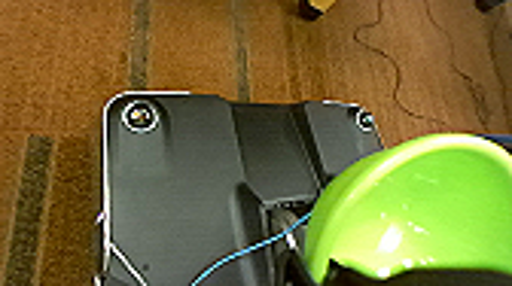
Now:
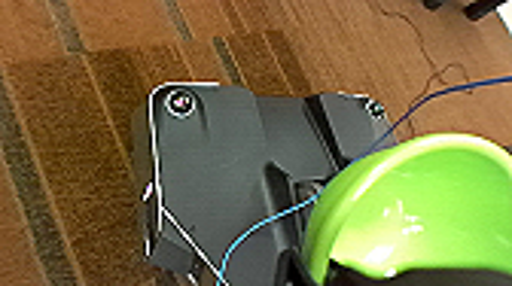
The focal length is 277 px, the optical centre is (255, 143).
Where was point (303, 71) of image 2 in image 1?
hidden
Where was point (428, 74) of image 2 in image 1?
hidden
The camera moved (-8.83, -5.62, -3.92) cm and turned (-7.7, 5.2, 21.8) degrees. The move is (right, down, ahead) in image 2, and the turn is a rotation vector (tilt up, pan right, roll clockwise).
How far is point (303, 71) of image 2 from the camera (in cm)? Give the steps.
In image 1: hidden, so can't triangulate
Depth ≈ 114.1 cm
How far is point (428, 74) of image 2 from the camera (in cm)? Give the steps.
In image 1: hidden, so can't triangulate
Depth ≈ 159.3 cm
